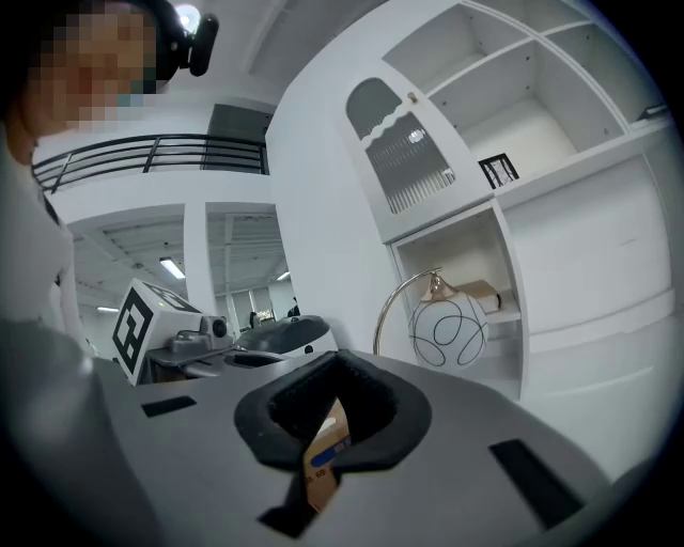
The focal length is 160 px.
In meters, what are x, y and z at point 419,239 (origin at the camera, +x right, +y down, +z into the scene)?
(0.218, -0.088, 0.419)

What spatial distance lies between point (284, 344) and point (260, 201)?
5.436ft

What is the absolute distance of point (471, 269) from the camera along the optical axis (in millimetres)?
471

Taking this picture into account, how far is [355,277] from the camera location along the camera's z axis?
3.185ft

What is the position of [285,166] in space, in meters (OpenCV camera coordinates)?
(-0.596, -1.136, 1.506)

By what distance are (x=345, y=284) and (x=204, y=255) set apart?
4.183ft

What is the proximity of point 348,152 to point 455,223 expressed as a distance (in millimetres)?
419

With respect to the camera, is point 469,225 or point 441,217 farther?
point 469,225

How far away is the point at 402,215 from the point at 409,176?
0.335 feet

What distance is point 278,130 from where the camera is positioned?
1618mm

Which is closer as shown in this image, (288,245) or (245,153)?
(288,245)

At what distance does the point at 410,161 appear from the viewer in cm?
34.7

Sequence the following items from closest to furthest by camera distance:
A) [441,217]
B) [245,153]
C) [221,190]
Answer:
1. [441,217]
2. [221,190]
3. [245,153]

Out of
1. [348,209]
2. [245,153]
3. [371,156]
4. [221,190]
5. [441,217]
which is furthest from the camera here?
[245,153]

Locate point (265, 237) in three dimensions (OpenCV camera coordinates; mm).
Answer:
(-1401, -627, 2794)

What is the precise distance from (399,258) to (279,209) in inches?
65.76

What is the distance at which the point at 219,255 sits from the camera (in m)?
2.787

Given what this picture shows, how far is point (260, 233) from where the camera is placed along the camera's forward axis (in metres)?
2.556

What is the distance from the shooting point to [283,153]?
152.9 cm

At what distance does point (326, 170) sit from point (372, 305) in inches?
38.37

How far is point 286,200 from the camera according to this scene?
154.6 cm

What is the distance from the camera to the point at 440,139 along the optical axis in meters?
0.274

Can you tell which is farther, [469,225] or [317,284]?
[317,284]
